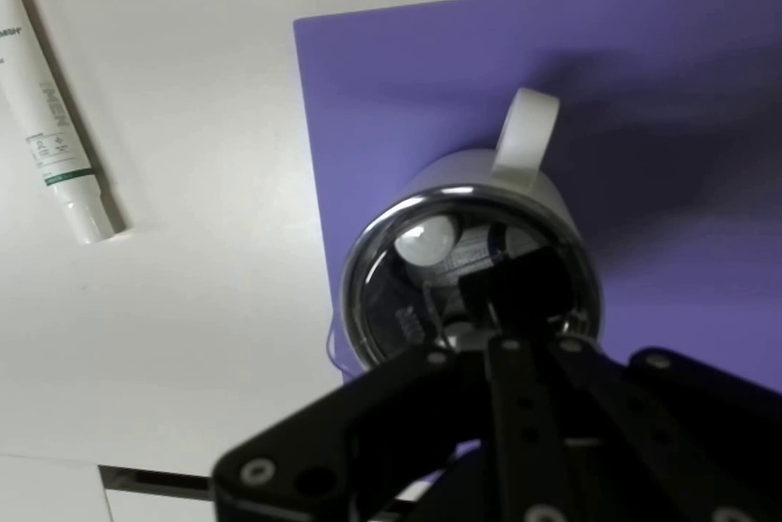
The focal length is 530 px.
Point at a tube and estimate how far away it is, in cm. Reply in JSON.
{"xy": [56, 151], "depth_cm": 26.9}
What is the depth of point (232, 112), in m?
0.27
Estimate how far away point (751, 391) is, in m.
0.11
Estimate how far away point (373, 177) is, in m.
0.26
